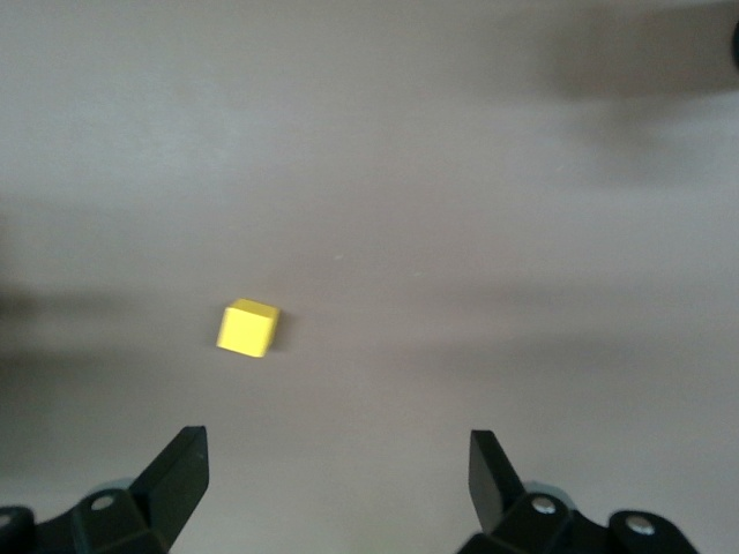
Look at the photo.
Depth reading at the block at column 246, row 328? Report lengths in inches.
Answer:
19.9 inches from the camera.
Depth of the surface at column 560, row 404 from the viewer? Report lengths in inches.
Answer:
Looks like 22.9 inches.
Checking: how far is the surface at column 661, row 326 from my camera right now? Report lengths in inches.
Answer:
Depth: 22.2 inches.
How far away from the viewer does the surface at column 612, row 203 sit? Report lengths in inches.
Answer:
Depth: 21.0 inches.
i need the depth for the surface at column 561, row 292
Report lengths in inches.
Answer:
21.8 inches, roughly.
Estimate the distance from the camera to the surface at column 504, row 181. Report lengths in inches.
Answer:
It's 20.7 inches away.
